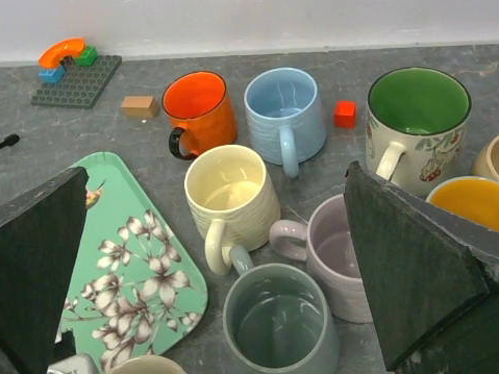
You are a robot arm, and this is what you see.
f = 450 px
In this image, the depth of the green tray at pixel (134,306) is roughly 49.5 cm.
The cream mug at pixel (229,189) has a width of 9.2 cm.
The cream mug at pixel (229,189) has a depth from the camera of 56.2 cm.
The range from the camera to the grey mug at pixel (281,337) is 44.2 cm.
